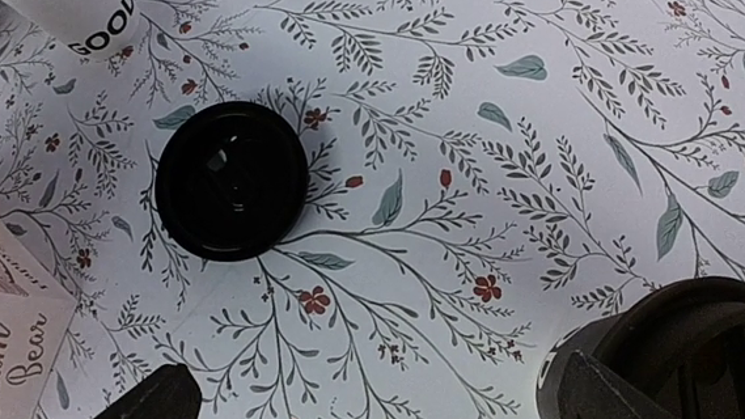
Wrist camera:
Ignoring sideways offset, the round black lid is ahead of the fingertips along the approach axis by 0.16 metres.
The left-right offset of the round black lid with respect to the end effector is 0.08 metres to the left.
